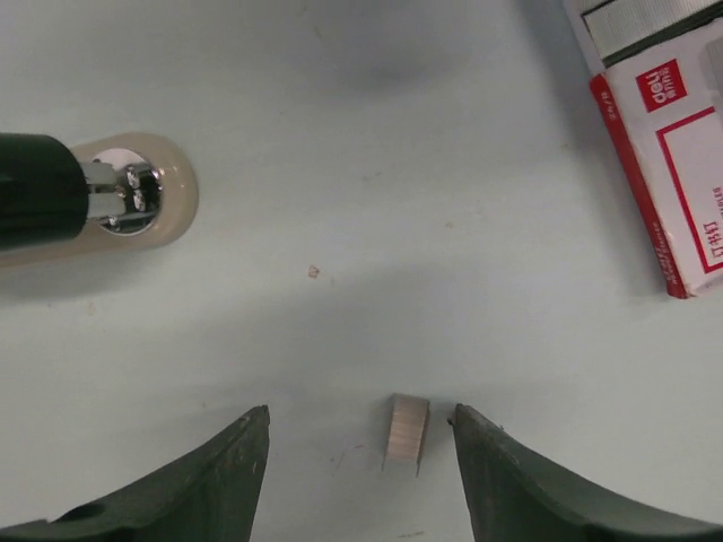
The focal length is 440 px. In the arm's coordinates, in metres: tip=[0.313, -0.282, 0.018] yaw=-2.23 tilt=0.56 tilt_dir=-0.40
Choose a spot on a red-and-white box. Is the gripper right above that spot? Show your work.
Red-and-white box: at (659, 98)
Going straight down, the gripper lands at: (364, 313)
Offset right in the image ≈ 0.080 m
Offset up in the image ≈ 0.072 m
Image right, in the arm's axes = (cos(yaw), sin(yaw)) = (cos(-2.23), sin(-2.23)) = (-0.612, -0.790)
Image up, in the arm's axes = (-sin(yaw), cos(yaw)) = (0.790, -0.612)
Move = offset right * image right + offset up * image up = 0.080 * (-0.612, -0.790) + 0.072 * (0.790, -0.612) = (0.008, -0.107) m
Goal = tip + move = (0.313, -0.282) + (0.008, -0.107) = (0.321, -0.389) m
Length of the move = sqrt(0.008^2 + (-0.107)^2) = 0.107 m
Lined up (within 0.02 m)? 0.107 >= 0.02, so no
